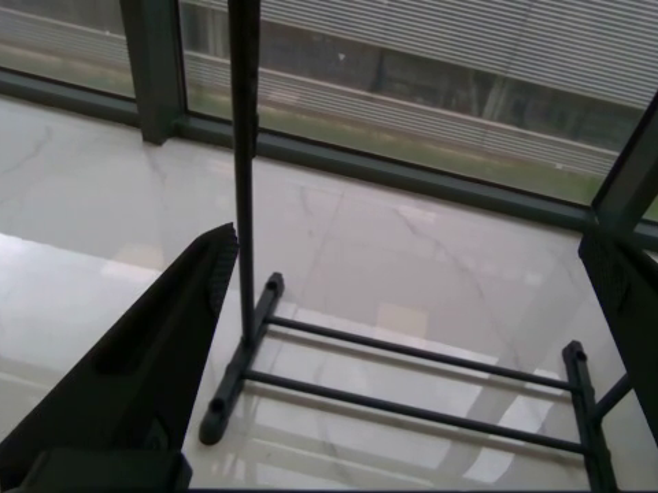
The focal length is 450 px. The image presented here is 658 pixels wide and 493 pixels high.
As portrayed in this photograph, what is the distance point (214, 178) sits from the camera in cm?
141.2

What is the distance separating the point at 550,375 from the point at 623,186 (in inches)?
28.14

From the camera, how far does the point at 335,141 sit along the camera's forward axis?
1531mm

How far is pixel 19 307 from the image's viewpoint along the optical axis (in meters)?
0.983

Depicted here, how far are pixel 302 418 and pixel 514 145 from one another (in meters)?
1.059

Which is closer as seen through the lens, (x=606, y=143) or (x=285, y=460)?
(x=285, y=460)

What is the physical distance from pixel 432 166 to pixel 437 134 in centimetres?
11.4

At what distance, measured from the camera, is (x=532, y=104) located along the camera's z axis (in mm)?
1307

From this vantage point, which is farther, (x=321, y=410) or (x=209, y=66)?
(x=209, y=66)

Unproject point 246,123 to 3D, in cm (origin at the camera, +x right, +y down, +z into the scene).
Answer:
(-9.8, -14.6, 54.7)

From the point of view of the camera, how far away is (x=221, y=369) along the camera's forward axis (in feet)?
2.995

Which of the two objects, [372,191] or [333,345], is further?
[372,191]

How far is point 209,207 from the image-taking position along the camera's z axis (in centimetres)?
130.7

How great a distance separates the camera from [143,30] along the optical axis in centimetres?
129.8

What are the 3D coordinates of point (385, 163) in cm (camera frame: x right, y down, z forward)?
(18.9, -27.6, 149.5)

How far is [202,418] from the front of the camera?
83.2 centimetres

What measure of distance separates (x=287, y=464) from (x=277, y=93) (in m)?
1.116

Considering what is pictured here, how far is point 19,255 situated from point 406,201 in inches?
40.61

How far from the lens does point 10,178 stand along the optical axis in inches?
50.77

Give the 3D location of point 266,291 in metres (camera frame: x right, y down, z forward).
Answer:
(-0.142, 0.102, 1.043)

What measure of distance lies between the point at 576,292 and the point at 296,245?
799mm
